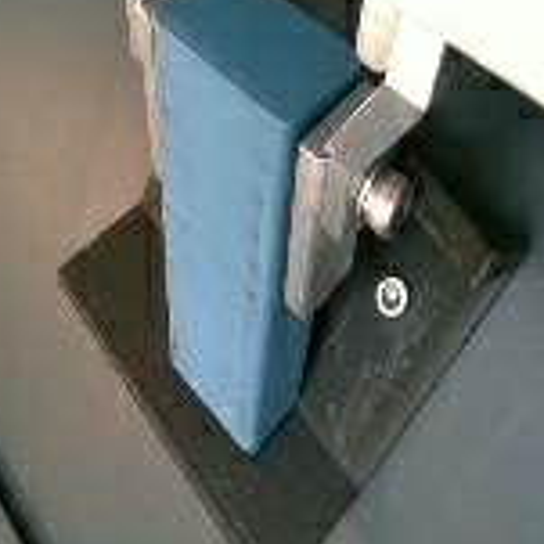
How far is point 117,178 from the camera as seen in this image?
0.240 meters

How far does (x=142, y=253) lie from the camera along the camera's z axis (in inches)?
8.51

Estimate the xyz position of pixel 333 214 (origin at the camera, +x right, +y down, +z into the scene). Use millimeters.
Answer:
(12, -8, 114)

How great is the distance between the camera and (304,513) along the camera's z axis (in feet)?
0.592

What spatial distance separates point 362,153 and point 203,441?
10.6 centimetres

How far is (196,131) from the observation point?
0.128 meters

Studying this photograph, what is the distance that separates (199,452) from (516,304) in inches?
4.07

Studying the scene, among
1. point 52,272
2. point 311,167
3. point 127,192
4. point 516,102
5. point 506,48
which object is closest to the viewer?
point 506,48

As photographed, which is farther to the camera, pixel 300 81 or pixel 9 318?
pixel 9 318

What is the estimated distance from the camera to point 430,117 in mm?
181

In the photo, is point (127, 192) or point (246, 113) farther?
point (127, 192)

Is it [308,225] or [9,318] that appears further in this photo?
[9,318]

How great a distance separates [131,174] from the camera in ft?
0.776

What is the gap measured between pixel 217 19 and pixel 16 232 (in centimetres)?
19.2

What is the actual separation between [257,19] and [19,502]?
24.2cm

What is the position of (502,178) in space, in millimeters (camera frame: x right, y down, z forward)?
(67, -20, 172)

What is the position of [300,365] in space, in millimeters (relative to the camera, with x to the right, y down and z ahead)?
(9, 23, 181)

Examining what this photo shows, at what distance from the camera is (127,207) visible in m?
0.238

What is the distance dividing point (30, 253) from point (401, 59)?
21.8cm

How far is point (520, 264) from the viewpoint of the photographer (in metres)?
0.165

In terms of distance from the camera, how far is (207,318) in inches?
6.30

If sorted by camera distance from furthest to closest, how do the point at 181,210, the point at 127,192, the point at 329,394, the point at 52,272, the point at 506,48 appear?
the point at 52,272 → the point at 127,192 → the point at 329,394 → the point at 181,210 → the point at 506,48

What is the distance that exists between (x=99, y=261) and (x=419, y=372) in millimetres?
120
